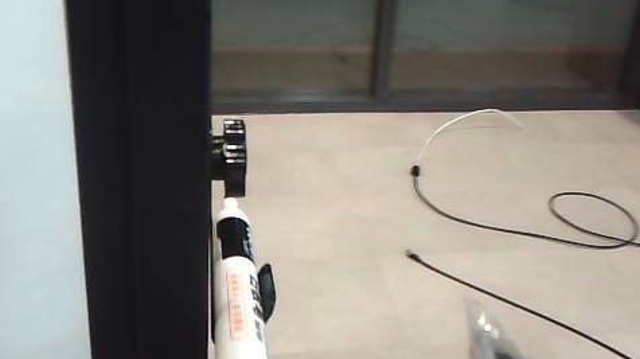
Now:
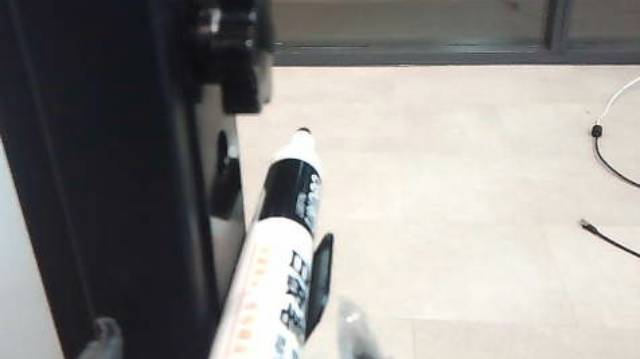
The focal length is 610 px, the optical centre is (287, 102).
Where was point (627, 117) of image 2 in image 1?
[439, 158]
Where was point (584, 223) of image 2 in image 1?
[409, 253]
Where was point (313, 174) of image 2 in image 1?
[247, 226]
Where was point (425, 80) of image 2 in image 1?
[268, 126]
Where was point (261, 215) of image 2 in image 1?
[223, 256]
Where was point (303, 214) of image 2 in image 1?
[248, 253]
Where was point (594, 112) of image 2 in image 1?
[413, 154]
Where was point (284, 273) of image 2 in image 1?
[249, 288]
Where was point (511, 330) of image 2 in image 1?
[353, 355]
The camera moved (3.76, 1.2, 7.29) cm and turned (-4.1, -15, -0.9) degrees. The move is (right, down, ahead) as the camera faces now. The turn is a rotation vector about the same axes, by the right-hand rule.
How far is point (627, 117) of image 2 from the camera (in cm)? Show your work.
Same point in image 1: (439, 158)
Lens distortion: small
Corrected for the turn = (439, 158) rotated by (4.1, 15, 0.9) degrees = (623, 122)
Shift in y = 122 − 117 = 5 px, too small to triangulate
Estimated depth ≈ 183.8 cm
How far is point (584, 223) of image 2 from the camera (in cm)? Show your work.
Same point in image 1: (409, 253)
Lens distortion: small
Corrected for the turn = (409, 253) rotated by (4.1, 15, 0.9) degrees = (583, 222)
Shift in x = 583 − 584 = -1 px, too small to triangulate
Estimated depth ≈ 141.2 cm
